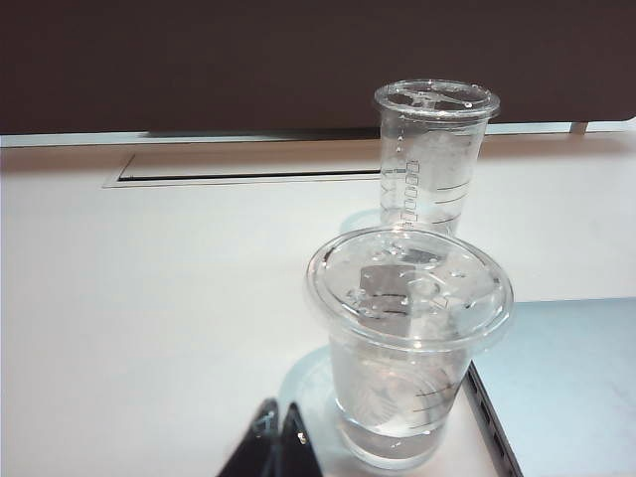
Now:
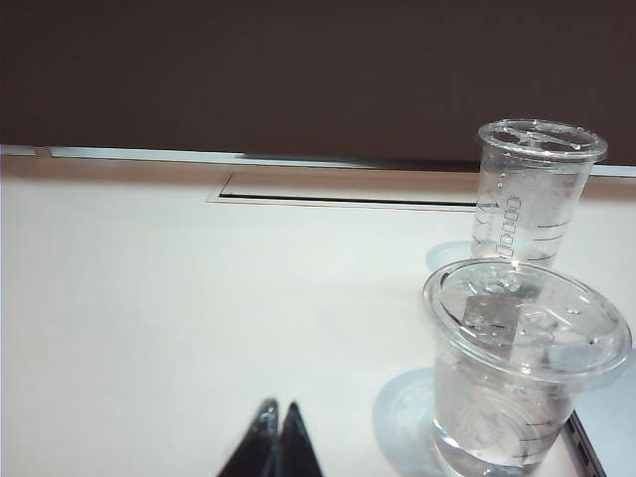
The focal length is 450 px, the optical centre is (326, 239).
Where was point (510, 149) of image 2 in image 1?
[404, 111]
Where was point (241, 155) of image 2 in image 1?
[144, 134]
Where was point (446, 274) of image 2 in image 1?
[332, 249]
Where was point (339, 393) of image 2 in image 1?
[243, 381]
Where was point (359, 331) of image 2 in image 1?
[266, 313]
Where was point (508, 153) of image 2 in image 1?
[402, 115]
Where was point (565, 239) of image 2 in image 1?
[474, 199]
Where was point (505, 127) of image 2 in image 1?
[399, 88]
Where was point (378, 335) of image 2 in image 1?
[286, 314]
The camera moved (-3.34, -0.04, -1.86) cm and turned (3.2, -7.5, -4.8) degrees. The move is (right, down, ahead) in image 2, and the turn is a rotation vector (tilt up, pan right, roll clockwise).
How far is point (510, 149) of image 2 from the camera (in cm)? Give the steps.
Match in image 1: (404, 111)
Lens distortion: small
With the camera's turn undone = (404, 111) rotated by (-3.2, 7.5, 4.8) degrees = (475, 144)
Shift in x = 475 − 510 = -35 px
Pixels from centre = 475 − 326 = 149 px
Depth = (focal length × move right − pixels from centre × move ahead) ÷ shift = (450 × (-3.34) − 149 × (-1.86)) ÷ (-35) = (-1503 − (-277.14)) ÷ (-35) = -1225.86 ÷ (-35) = 35.0 cm
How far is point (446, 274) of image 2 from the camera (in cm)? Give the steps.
Match in image 1: (332, 249)
Lens distortion: small
With the camera's turn undone = (332, 249) rotated by (-3.2, 7.5, 4.8) degrees = (389, 277)
Shift in x = 389 − 446 = -57 px
Pixels from centre = 389 − 326 = 63 px
Depth = (focal length × move right − pixels from centre × move ahead) ÷ shift = (450 × (-3.34) − 63 × (-1.86)) ÷ (-57) = (-1503 − (-117.18)) ÷ (-57) = -1385.82 ÷ (-57) = 24.3 cm
